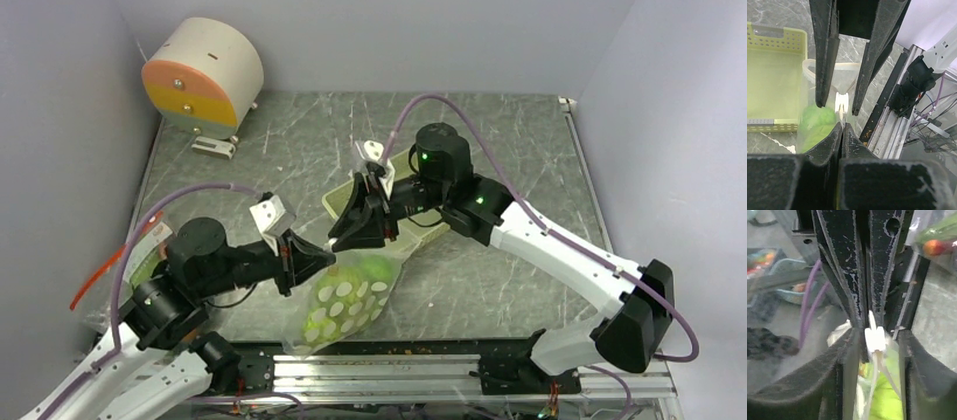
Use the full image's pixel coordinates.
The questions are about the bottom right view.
Between the spot at column 940, row 272 and the slider @ column 875, row 339, what's closest to the camera?

the slider @ column 875, row 339

Find the real distance, not the image one, between the slider @ column 875, row 339 and the spot at column 885, row 246. I need it in cm. Roughly is fine.

5 cm

Depth reading at the spot at column 919, row 216 in cm? Roughly is fine.

61 cm

Tell me the distance from the viewpoint to the spot at column 868, row 321. I need it in cm. Roughly is fine.

17 cm

What's the straight distance from the spot at column 868, row 321 over to the spot at column 934, row 252 in cm? Roughly is fine.

37 cm

I'm checking: the spot at column 934, row 252 further than 20 cm from the camera? True or false?

true

Report the depth value at the spot at column 885, row 246. I need it in cm. Roughly is fine.

15 cm

